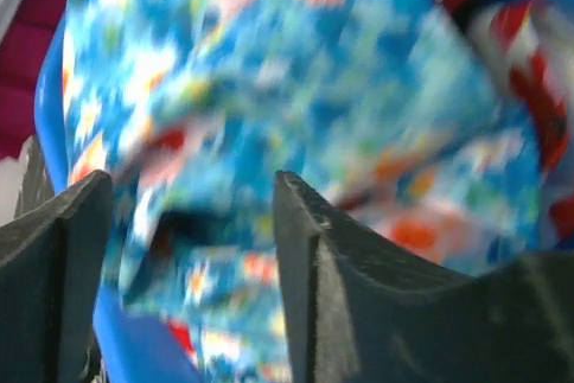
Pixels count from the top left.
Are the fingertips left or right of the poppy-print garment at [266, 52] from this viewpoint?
Left.

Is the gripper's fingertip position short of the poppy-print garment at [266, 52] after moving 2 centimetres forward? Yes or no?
Yes.

